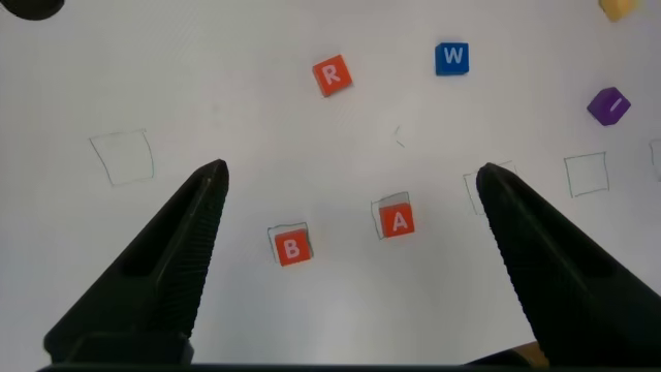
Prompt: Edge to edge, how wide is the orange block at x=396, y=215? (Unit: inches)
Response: 1.3 inches

